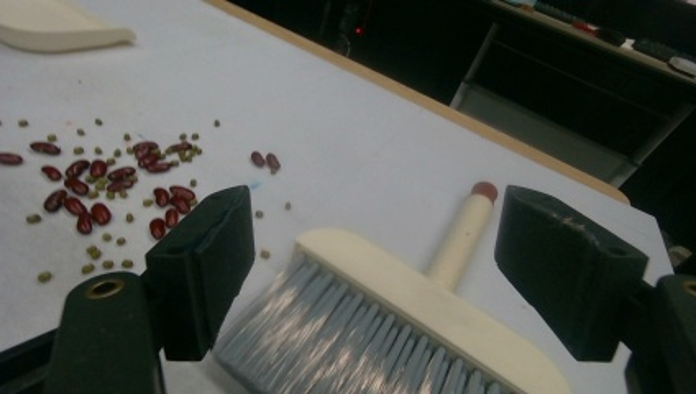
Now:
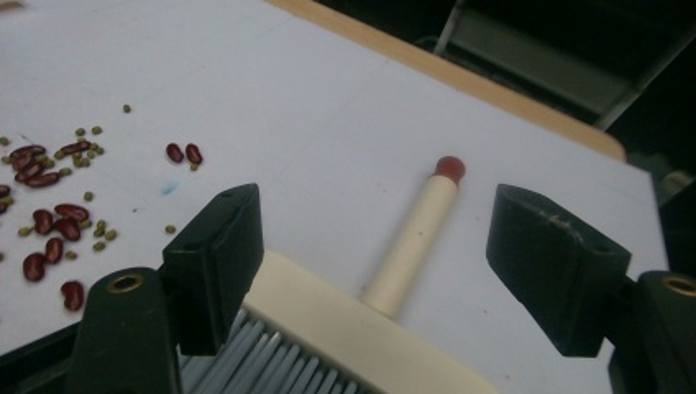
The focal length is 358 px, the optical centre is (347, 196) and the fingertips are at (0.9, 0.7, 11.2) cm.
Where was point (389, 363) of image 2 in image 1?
[456, 322]
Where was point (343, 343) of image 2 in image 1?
[415, 303]
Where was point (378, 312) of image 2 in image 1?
[440, 286]
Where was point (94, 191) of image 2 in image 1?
[197, 179]
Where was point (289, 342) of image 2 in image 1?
[354, 292]
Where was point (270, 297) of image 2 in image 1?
[345, 261]
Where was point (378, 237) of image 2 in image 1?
[429, 236]
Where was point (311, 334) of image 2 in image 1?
[384, 291]
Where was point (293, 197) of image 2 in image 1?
[354, 202]
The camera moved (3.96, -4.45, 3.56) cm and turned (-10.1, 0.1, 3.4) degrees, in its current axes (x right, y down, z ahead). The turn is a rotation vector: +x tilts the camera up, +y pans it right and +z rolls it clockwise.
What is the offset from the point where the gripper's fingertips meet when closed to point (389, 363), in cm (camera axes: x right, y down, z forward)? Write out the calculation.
Same point in image 1: (456, 322)
Lens distortion: small
Without the rotation = (456, 322) rotated by (10.1, -0.1, -3.4) degrees = (456, 248)
Shift in y = 248 - 363 = -115 px
Pixels from centre = 248 - 196 = 52 px
Depth = (focal length * move down - pixels from centre * move ahead) / shift = (358 * (-4.45) - 52 * 3.56) / (-115) = (-1593.1 - 185.12) / (-115) = -1778.22 / (-115) = 15.5 cm
Right of the camera = (x - centre x) * depth / focal length = (389 - 347) * 15.5 / 358 = 1.8 cm
Down from the camera = (y - centre y) * depth / focal length = (363 - 196) * 15.5 / 358 = 7.2 cm
From the fingertips = (right, down, depth) - fingertips = (1.8, 7.2, 15.5) - (0.9, 0.7, 11.2) = (0.9, 6.5, 4.3) cm
Between the fingers? no
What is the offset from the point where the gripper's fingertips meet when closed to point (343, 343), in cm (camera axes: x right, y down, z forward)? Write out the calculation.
Same point in image 1: (415, 303)
Lens distortion: small
Without the rotation = (415, 303) rotated by (10.1, -0.1, -3.4) degrees = (416, 233)
Shift in y = 233 - 343 = -110 px
Pixels from centre = 233 - 196 = 37 px
Depth = (focal length * move down - pixels from centre * move ahead) / shift = (358 * (-4.45) - 37 * 3.56) / (-110) = (-1593.1 - 131.72) / (-110) = -1724.82 / (-110) = 15.7 cm
Right of the camera = (x - centre x) * depth / focal length = (343 - 347) * 15.7 / 358 = -0.2 cm
Down from the camera = (y - centre y) * depth / focal length = (343 - 196) * 15.7 / 358 = 6.4 cm
From the fingertips = (right, down, depth) - fingertips = (-0.2, 6.4, 15.7) - (0.9, 0.7, 11.2) = (-1.1, 5.7, 4.5) cm
Between the fingers? no
